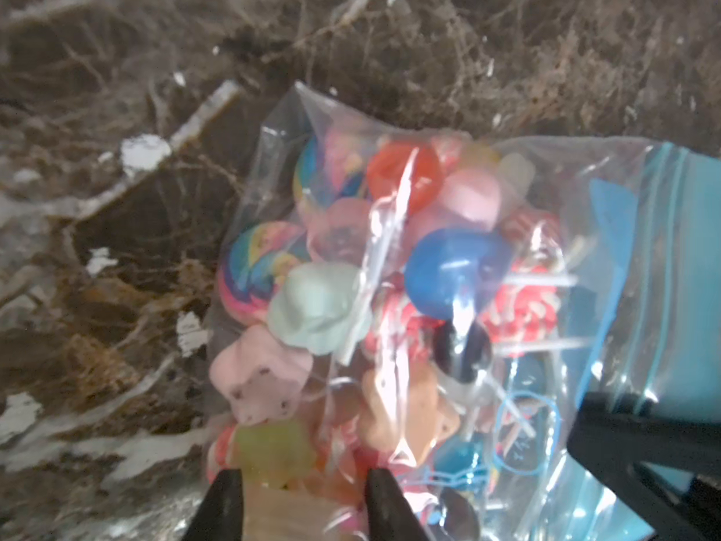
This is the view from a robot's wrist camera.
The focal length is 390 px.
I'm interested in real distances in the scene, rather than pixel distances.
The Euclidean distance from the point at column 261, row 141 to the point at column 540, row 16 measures 9 cm.
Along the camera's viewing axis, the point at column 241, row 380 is 8 cm out.
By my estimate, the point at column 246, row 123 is 8 cm from the camera.
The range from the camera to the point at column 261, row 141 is 9 cm.
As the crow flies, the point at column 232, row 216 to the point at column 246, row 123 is 2 cm.
